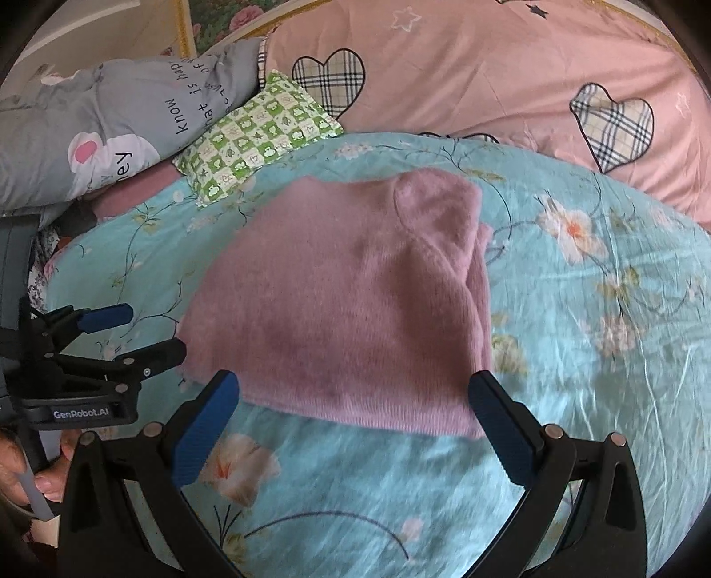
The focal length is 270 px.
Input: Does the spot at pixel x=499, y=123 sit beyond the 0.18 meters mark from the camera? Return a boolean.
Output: True
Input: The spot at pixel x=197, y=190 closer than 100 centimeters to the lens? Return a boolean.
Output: True
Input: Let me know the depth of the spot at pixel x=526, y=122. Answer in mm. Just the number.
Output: 330
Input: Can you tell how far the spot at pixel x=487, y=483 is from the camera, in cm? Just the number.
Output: 11.4
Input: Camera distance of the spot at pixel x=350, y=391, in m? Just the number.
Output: 0.130
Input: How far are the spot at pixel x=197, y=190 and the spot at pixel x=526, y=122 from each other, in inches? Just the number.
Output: 26.1
